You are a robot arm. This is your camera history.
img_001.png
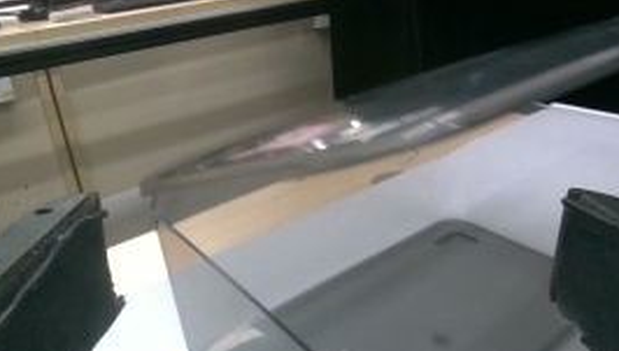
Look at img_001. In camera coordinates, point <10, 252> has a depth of 6.9 centimeters.
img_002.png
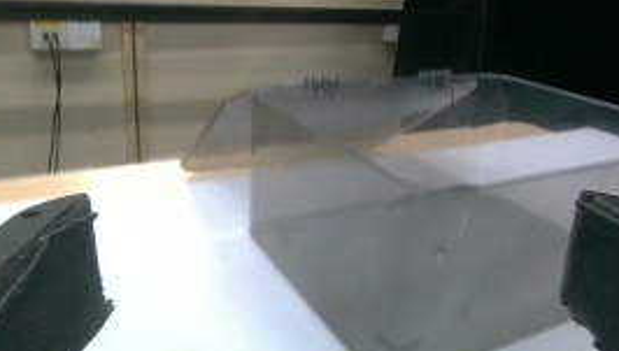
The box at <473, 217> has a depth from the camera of 20.1 centimeters.
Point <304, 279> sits 27.6 centimeters from the camera.
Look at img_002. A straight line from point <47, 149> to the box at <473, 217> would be 139.6 centimeters long.
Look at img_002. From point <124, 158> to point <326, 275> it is 137.0 centimeters.
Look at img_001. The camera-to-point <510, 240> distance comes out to 34.8 centimeters.
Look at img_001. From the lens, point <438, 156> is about 35.6 centimeters away.
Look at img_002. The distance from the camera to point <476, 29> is 147.1 centimeters.
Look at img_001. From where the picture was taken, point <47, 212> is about 8.2 centimeters away.
